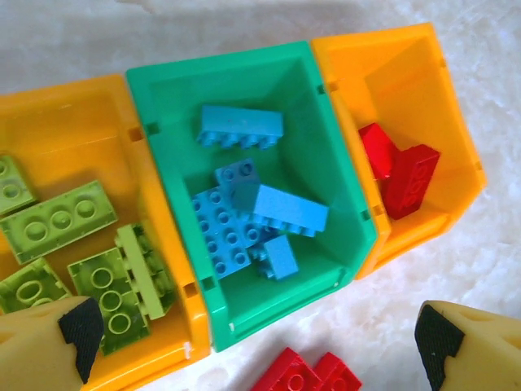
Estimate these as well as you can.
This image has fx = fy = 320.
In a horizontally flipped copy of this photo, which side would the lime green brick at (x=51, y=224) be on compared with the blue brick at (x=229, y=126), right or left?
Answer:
right
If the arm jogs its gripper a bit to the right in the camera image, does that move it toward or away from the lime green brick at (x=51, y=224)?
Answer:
away from
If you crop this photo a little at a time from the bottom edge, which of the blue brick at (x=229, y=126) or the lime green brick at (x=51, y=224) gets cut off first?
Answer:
the lime green brick
